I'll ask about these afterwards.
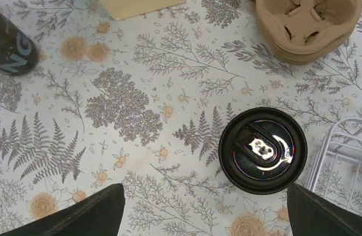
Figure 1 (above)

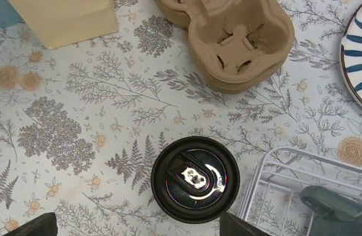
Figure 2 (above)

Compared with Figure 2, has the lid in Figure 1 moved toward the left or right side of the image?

Right

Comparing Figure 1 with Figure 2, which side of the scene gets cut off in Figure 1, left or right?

Right

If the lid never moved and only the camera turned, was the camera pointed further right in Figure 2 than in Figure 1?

Yes

